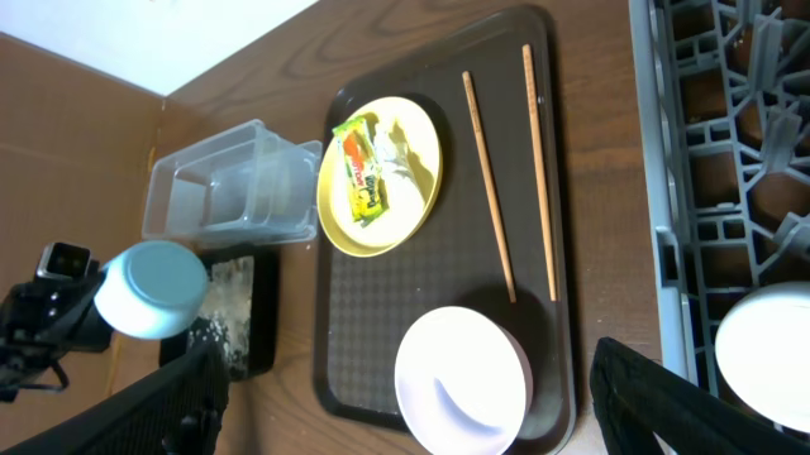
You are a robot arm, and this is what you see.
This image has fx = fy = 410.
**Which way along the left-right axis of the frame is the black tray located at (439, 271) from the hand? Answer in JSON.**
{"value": "right"}

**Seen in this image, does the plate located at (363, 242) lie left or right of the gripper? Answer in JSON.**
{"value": "left"}

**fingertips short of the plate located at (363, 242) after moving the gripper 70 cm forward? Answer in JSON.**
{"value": false}

